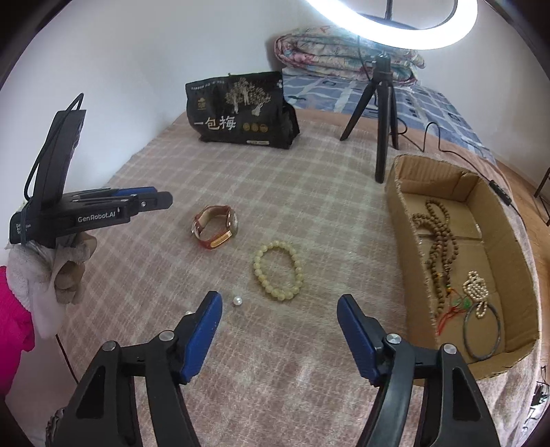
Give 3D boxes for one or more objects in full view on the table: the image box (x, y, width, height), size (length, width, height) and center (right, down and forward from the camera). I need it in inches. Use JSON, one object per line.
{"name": "red wristwatch", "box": [191, 206, 47, 43], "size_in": [2.3, 2.2, 0.8], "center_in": [-3.0, 0.1, 10.1]}

